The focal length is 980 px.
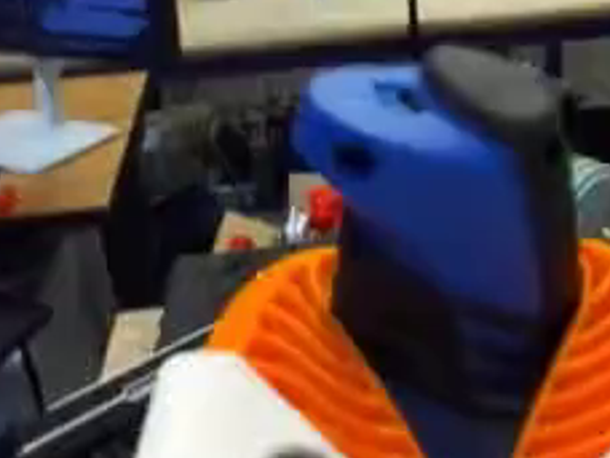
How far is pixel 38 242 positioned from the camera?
1.214 metres

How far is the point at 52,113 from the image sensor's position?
4.645 ft

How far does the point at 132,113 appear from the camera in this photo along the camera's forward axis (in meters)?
1.468

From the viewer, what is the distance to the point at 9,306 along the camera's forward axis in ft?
3.114
